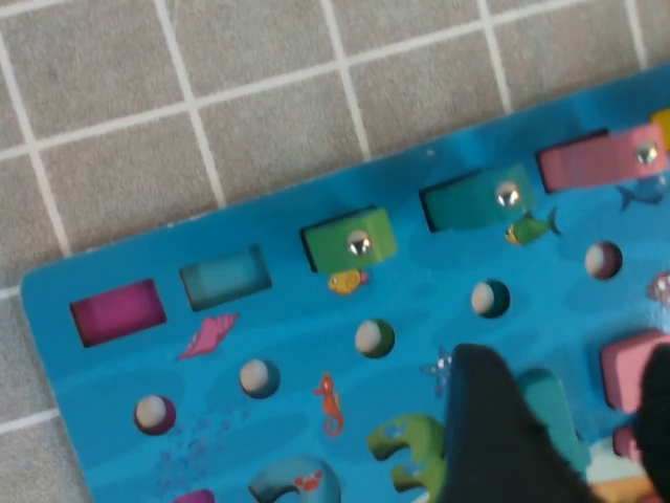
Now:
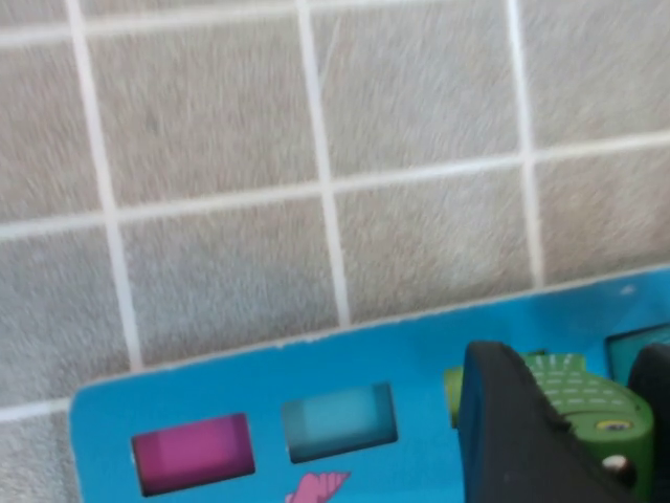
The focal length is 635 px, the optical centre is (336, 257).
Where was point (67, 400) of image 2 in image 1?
[19, 285]
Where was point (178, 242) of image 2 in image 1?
[85, 160]
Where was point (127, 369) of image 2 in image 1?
[60, 257]
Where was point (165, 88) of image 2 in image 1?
[59, 47]
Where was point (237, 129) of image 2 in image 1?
[116, 70]
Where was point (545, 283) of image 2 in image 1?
[372, 157]
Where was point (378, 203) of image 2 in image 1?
[233, 112]
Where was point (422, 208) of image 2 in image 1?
[267, 112]
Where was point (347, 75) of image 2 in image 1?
[193, 19]
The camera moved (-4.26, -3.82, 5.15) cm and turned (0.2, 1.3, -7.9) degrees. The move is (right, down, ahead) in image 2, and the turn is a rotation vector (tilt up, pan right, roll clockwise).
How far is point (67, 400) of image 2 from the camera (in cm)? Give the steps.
Same point in image 1: (19, 285)
Lens distortion: small
Without the rotation = (19, 285) rotated by (-0.2, -1.3, 7.9) degrees = (0, 242)
Shift in y = 242 - 400 = -158 px
Pixels from centre = 242 - 257 = -15 px
Depth = (focal length × move down - pixels from centre × move ahead) / shift = (635 × (-3.82) - (-15) × 5.15) / (-158) = (-2425.7 - (-77.25)) / (-158) = -2348.45 / (-158) = 14.9 cm
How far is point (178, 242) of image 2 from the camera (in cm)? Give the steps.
Same point in image 1: (85, 160)
Lens distortion: small
Without the rotation = (85, 160) rotated by (-0.2, -1.3, 7.9) degrees = (84, 127)
Shift in y = 127 - 242 = -115 px
Pixels from centre = 127 - 257 = -130 px
Depth = (focal length × move down - pixels from centre × move ahead) / shift = (635 × (-3.82) - (-130) × 5.15) / (-115) = (-2425.7 - (-669.5)) / (-115) = -1756.2 / (-115) = 15.3 cm
